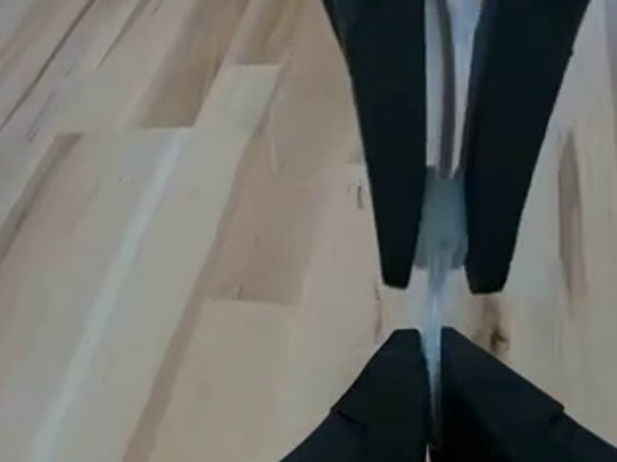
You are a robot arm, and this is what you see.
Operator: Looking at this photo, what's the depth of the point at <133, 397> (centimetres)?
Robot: Around 27.0 centimetres.
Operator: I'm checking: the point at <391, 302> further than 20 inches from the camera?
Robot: no
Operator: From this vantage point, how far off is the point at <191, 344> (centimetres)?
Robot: Depth: 27.9 centimetres.
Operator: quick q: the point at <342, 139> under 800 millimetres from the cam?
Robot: yes
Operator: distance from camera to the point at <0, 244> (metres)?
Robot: Somewhere near 0.346 metres.
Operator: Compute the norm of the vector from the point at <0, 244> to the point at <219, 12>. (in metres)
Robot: My estimate is 0.207 metres.
